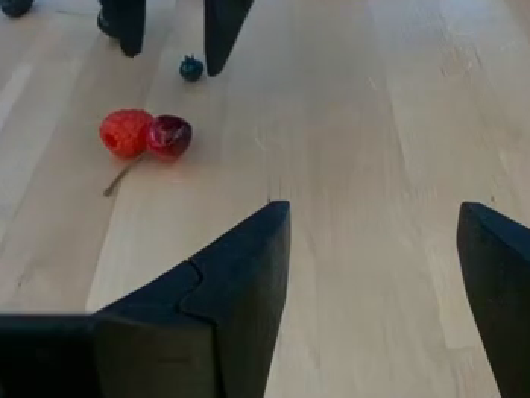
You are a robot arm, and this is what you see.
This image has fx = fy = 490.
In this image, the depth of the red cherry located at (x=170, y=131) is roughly 241 mm.
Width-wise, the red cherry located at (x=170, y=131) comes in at 22 mm.
